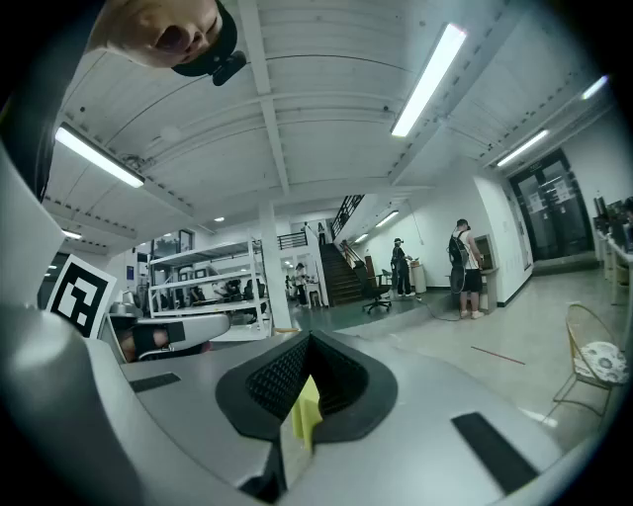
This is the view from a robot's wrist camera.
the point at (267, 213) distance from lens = 230 cm
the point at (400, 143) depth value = 164 cm
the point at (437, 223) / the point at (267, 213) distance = 353 cm
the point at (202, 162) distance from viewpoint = 141 cm
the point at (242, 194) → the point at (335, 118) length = 186 cm
